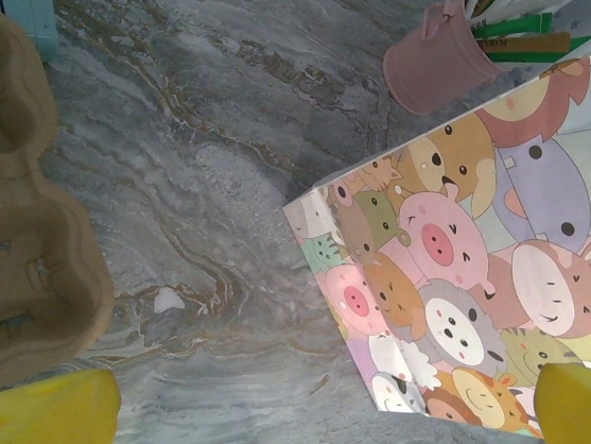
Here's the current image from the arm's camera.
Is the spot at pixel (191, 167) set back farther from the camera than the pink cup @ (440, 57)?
No.

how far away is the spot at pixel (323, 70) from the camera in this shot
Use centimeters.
43.7

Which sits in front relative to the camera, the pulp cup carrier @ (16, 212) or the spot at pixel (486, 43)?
pulp cup carrier @ (16, 212)

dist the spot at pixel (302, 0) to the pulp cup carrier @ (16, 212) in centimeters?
34.8

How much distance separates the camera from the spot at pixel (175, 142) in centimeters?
33.7

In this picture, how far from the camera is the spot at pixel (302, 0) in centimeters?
44.5

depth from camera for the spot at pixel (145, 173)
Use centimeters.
31.9

